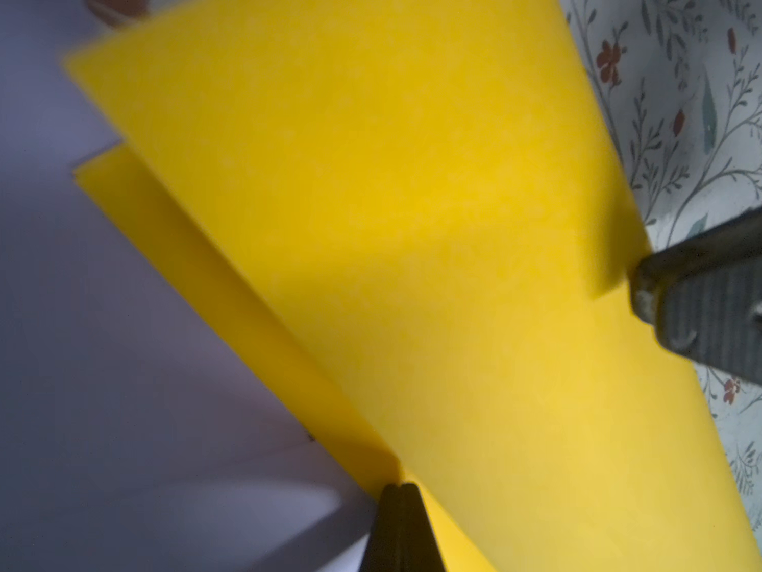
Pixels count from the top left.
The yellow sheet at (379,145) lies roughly 8.4 centimetres from the fingertips.
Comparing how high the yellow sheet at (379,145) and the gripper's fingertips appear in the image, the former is higher.
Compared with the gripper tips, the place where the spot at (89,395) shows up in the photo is higher.
